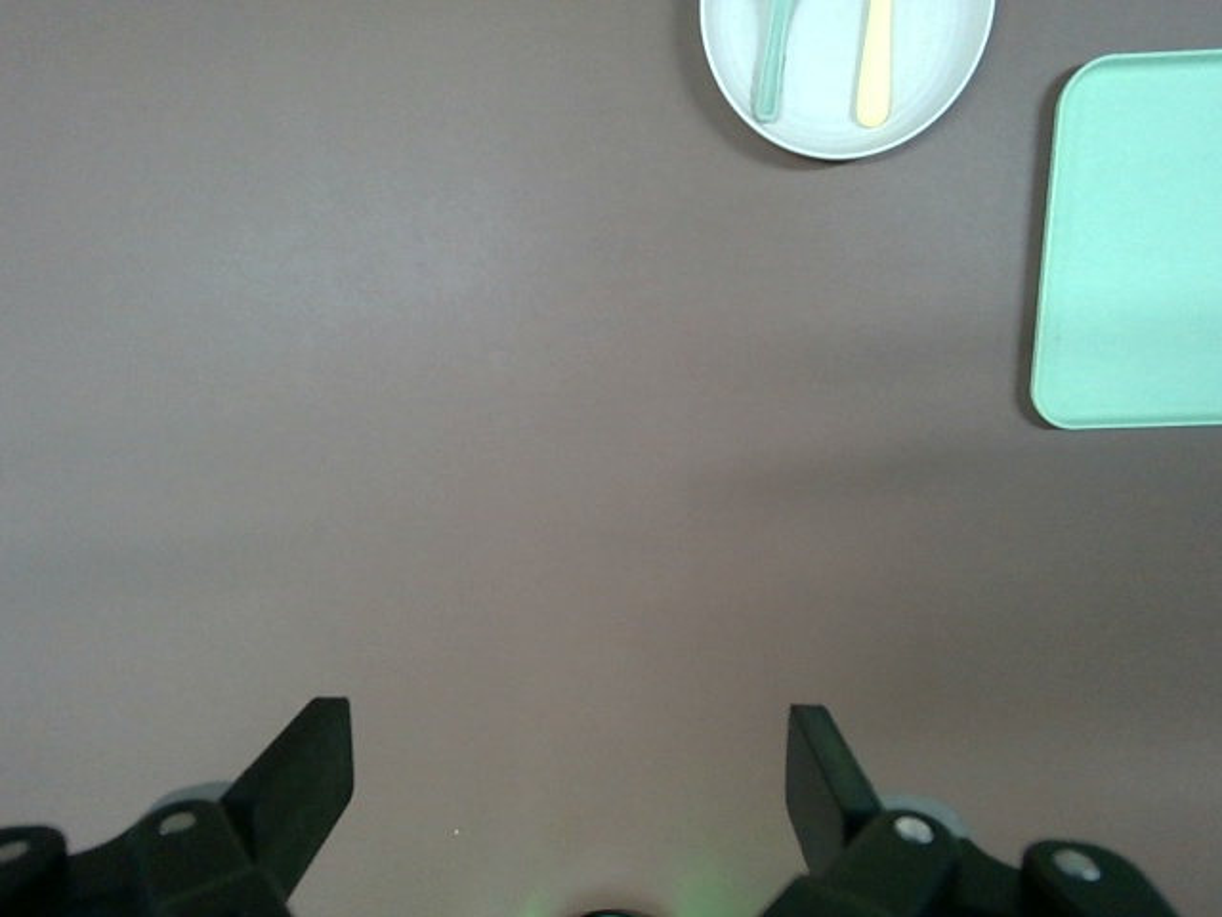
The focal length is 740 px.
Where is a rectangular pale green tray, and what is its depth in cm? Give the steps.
Pixel: (1131, 277)
Edges: (1126, 56), (1126, 426)
Apparent span = 426 − 56 = 370 px
True span ≈ 26.7 cm
Distance = focal length × true span / apparent span = 740 × 26.7 / 370 = 53.4 cm
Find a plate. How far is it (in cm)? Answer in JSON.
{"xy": [940, 37], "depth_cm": 51.9}
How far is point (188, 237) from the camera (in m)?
0.562
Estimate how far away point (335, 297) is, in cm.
57.0
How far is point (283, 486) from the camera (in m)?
0.604
